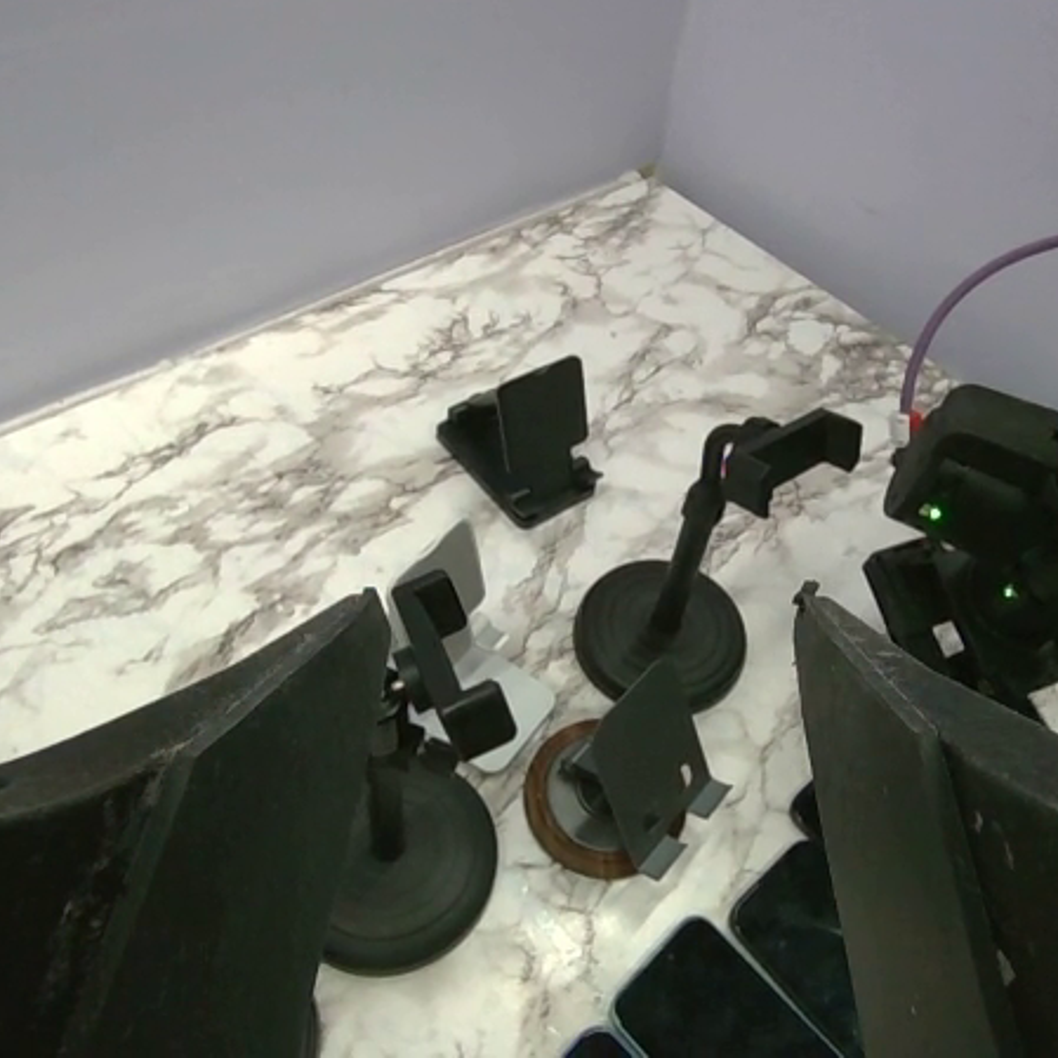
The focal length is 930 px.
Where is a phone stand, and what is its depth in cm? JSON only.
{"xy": [613, 781], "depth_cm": 44.7}
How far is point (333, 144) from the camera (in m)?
0.701
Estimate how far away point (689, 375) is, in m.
0.786
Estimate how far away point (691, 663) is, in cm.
58.3
